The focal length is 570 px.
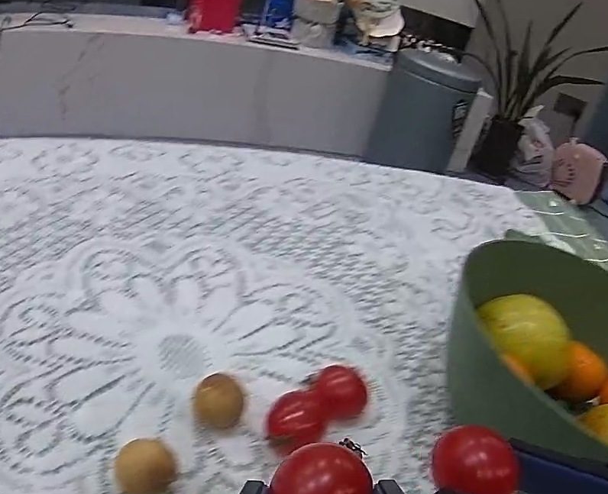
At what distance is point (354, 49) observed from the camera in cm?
175.5

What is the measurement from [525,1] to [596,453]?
82.36 inches

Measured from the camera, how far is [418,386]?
337mm

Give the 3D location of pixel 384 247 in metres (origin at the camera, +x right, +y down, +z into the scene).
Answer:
(0.067, 0.000, 0.478)

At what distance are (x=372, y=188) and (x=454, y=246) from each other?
10.7 centimetres

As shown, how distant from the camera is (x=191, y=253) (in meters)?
0.401

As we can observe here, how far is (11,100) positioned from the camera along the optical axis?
1381mm

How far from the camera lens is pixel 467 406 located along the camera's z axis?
273 mm

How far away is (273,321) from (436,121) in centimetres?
130.8

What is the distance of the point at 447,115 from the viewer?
1533 mm

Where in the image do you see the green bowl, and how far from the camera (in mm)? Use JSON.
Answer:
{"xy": [485, 377], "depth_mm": 256}

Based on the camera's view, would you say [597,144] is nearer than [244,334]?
No

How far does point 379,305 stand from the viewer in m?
0.400

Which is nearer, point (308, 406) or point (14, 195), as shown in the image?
point (308, 406)

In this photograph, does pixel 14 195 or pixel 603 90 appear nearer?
pixel 14 195

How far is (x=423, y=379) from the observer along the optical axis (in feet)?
1.127

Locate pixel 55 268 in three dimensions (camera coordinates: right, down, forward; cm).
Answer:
(-16.3, 0.9, 35.2)

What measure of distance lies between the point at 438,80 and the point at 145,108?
2.615 ft
